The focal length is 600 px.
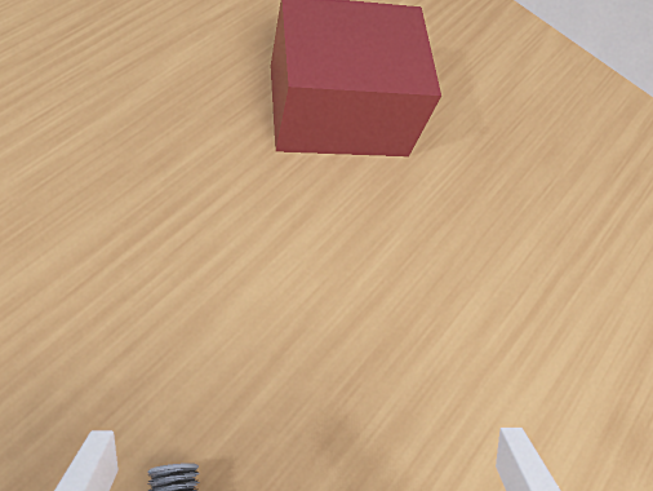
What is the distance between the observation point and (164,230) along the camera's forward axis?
0.295m

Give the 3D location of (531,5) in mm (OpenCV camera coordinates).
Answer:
(640, -750, 1850)

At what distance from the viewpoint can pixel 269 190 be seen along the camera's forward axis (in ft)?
1.040

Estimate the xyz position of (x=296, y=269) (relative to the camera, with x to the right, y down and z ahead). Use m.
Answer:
(-0.015, 0.012, 0.299)

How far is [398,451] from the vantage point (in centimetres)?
26.9

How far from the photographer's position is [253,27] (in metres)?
0.367

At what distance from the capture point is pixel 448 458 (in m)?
0.272

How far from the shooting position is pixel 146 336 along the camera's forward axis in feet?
0.887

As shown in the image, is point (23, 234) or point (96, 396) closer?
point (96, 396)

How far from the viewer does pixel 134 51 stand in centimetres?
34.2

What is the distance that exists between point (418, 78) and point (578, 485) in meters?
0.207

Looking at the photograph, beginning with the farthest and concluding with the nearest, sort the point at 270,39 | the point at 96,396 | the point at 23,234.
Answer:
the point at 270,39 → the point at 23,234 → the point at 96,396

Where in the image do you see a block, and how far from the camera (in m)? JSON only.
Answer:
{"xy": [351, 76], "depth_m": 0.292}

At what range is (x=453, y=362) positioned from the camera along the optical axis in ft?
0.963

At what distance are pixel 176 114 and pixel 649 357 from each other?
285 millimetres

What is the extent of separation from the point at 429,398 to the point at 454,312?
47mm

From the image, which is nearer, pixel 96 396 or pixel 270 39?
pixel 96 396

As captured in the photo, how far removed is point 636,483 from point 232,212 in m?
0.233
